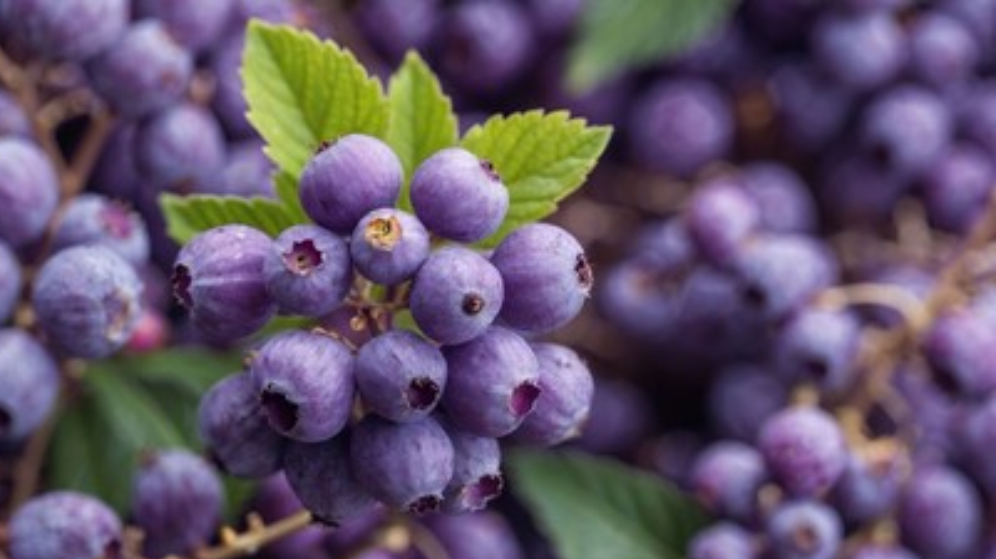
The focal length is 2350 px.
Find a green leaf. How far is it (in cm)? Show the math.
Location: (130, 418)
Edge pixels: (53, 485), (207, 351)
Size in pixels = √((207 - 53)² + (485 - 351)²) = 204 px
Real size ≈ 2.7 cm
Distance = focal length · real size / size in pixels = 2350 · 2.7 / 204 = 31.1 cm
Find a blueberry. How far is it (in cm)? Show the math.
Location: (224, 281)
Edge pixels: (224, 227), (227, 339)
Size in pixels = √((227 - 224)² + (339 - 227)²) = 112 px
Real size ≈ 1.2 cm
Distance = focal length · real size / size in pixels = 2350 · 1.2 / 112 = 25.2 cm
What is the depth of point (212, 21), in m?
0.32
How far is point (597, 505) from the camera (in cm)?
32.6
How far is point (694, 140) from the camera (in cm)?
36.2
